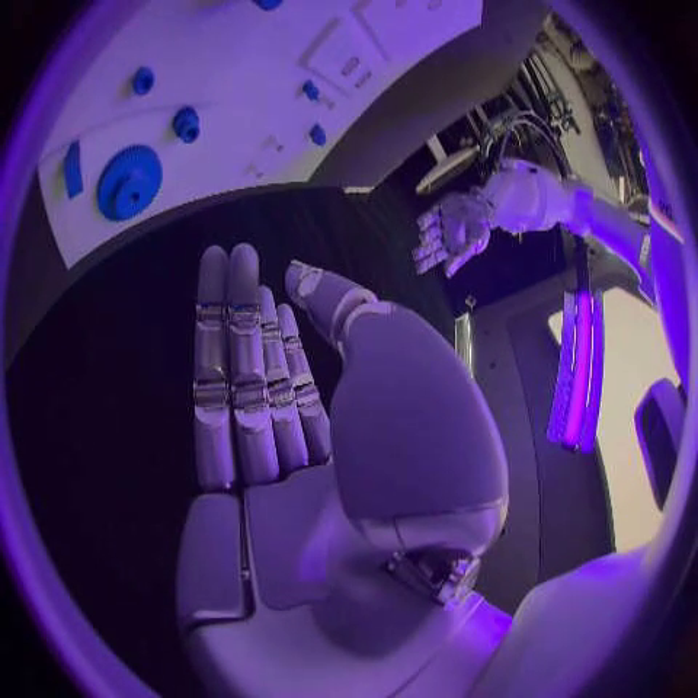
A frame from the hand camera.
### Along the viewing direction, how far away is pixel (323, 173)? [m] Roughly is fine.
About 0.35 m

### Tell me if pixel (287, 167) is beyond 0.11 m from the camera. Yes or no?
Yes

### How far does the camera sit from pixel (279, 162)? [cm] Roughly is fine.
About 23 cm

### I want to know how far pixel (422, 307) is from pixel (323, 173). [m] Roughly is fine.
About 1.47 m

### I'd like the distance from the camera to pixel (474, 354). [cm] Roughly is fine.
About 190 cm

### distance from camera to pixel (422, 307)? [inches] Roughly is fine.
About 64 in

